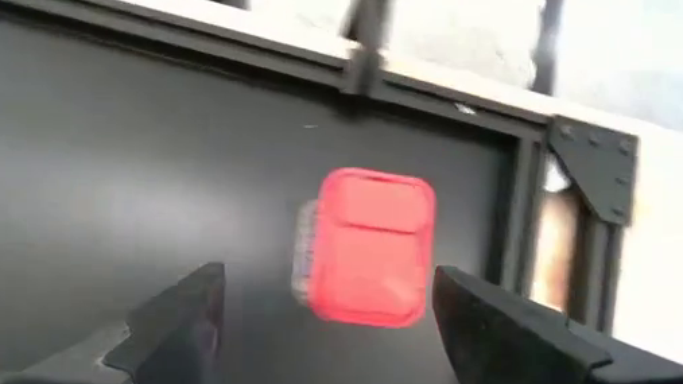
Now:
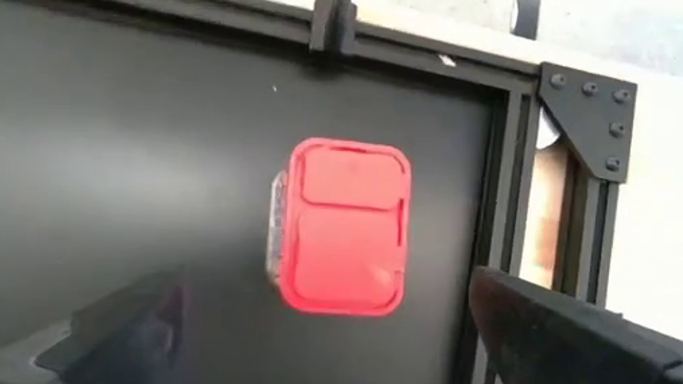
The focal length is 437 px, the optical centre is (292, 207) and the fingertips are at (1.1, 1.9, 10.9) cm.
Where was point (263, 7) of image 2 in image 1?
[300, 54]
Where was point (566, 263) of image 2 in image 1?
[575, 298]
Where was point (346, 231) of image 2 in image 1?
[374, 250]
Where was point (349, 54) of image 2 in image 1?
[376, 99]
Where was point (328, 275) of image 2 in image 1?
[355, 288]
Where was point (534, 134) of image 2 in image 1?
[543, 177]
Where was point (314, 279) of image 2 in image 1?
[342, 292]
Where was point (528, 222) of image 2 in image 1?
[539, 259]
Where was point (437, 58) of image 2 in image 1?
[455, 106]
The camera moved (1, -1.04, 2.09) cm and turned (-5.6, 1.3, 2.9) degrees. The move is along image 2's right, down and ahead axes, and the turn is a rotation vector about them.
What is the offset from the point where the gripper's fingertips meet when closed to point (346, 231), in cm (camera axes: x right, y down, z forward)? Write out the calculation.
Match in image 1: (374, 250)
Lens distortion: small
Corrected for the turn = (374, 250) rotated by (5.6, -1.3, -2.9) degrees = (364, 203)
Disparity in y = 203 - 231 = -28 px
Pixels from centre = 203 - 207 = -4 px
Depth = (focal length * move down - pixels from centre * move ahead) / disparity = (437 * (-1.04) - (-4) * 2.09) / (-28) = (-454.48 - (-8.36)) / (-28) = -446.12 / (-28) = 15.9 cm
Right of the camera = (x - centre x) * depth / focal length = (346 - 292) * 15.9 / 437 = 2.0 cm
Down from the camera = (y - centre y) * depth / focal length = (231 - 207) * 15.9 / 437 = 0.9 cm
From the fingertips = (right, down, depth) - fingertips = (2.0, 0.9, 15.9) - (1.1, 1.9, 10.9) = (0.9, -1.0, 5.0) cm
Would closing now pinch that exact spot? no
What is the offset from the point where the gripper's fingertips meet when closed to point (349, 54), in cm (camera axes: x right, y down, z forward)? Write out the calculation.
Match in image 1: (376, 99)
Lens distortion: small
Corrected for the turn = (376, 99) rotated by (5.6, -1.3, -2.9) degrees = (361, 49)
Disparity in x = 361 - 349 = 12 px
Pixels from centre = 361 - 292 = 69 px
Depth = (focal length * move right - pixels from centre * move ahead) / disparity = (437 * 1 - 69 * 2.09) / 12 = (437 - 144.21) / 12 = 292.79 / 12 = 24.4 cm
Right of the camera = (x - centre x) * depth / focal length = (349 - 292) * 24.4 / 437 = 3.2 cm
Down from the camera = (y - centre y) * depth / focal length = (54 - 207) * 24.4 / 437 = -8.5 cm
From the fingertips = (right, down, depth) - fingertips = (3.2, -8.5, 24.4) - (1.1, 1.9, 10.9) = (2.1, -10.4, 13.5) cm
Would closing now pinch that exact spot? no
